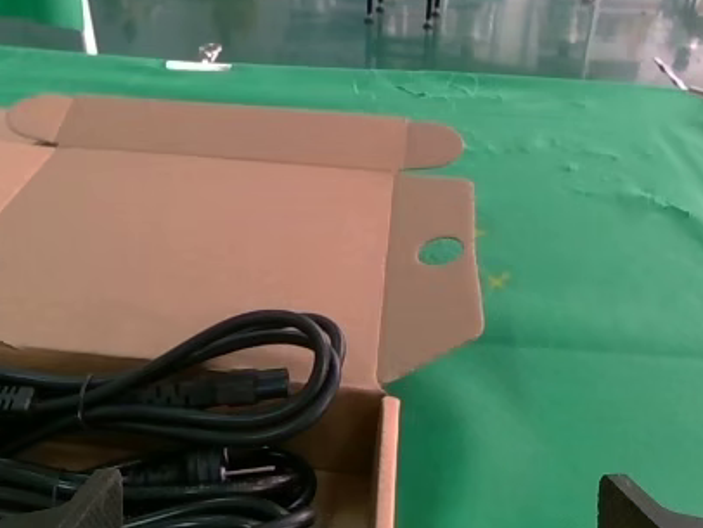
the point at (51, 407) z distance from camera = 281 mm
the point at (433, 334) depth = 317 mm
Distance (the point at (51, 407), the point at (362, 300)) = 146 mm
